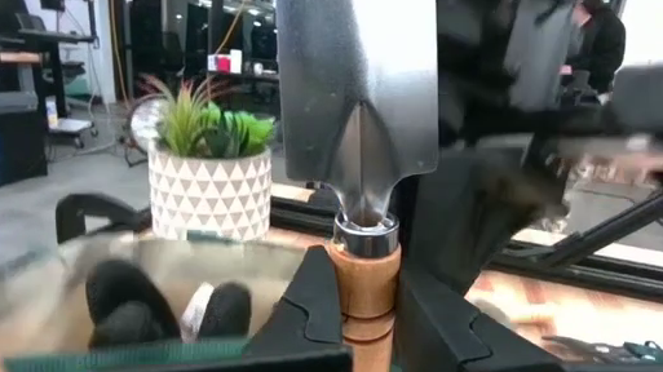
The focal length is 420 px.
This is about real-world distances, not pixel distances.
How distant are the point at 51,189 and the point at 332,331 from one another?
137.00 inches

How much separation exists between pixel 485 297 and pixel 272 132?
30.1cm

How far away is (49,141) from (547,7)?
4.45 meters

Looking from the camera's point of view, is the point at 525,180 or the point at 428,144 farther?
the point at 525,180

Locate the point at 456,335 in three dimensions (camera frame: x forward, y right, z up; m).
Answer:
(0.065, 0.020, -0.024)

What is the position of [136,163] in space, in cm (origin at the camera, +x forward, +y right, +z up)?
(367.7, -167.6, 19.1)

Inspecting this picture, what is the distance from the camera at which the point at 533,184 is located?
13.2 cm

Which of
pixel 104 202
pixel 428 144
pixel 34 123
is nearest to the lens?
pixel 428 144

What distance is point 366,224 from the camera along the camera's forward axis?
92 millimetres

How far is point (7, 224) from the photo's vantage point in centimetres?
240.8

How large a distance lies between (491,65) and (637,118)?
46mm

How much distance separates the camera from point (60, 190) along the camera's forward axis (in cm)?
294.6

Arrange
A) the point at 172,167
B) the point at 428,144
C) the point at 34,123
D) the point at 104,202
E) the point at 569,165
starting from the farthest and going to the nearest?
the point at 34,123 → the point at 104,202 → the point at 172,167 → the point at 569,165 → the point at 428,144

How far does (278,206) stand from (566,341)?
1.347 ft

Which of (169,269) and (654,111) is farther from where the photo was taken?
(169,269)

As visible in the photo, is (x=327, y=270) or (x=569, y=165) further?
(x=569, y=165)

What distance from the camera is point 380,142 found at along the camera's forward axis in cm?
8.9

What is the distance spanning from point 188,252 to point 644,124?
177 mm

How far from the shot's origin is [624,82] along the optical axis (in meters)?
0.10

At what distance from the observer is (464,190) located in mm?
134

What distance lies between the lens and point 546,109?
13.7 centimetres

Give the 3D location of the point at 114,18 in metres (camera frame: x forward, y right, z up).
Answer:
(4.491, -2.243, 1.728)

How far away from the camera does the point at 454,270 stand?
13.8cm
